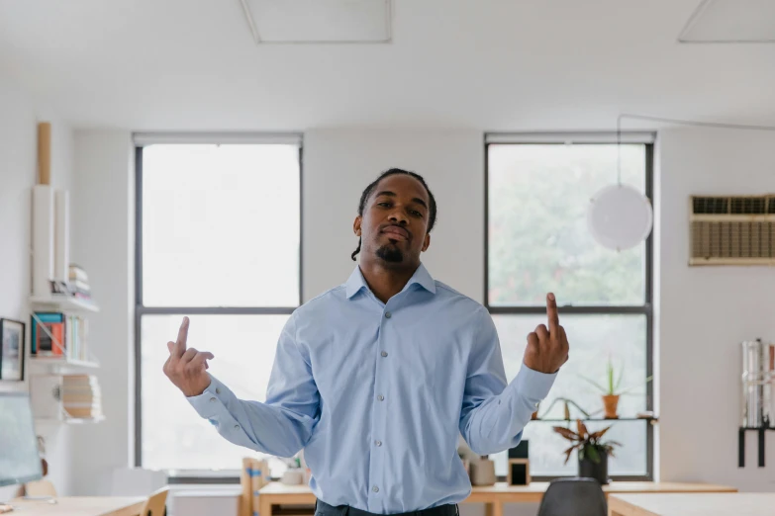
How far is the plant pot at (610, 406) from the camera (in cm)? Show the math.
Endpoints: (610, 394), (610, 419)
True size ≈ 14.7 cm
Size in the image = 419 − 394 = 25 px
Focal length ≈ 1000 px
Depth = focal length × true size / size in the image = 1000 × 14.7 / 25 = 588.0 cm
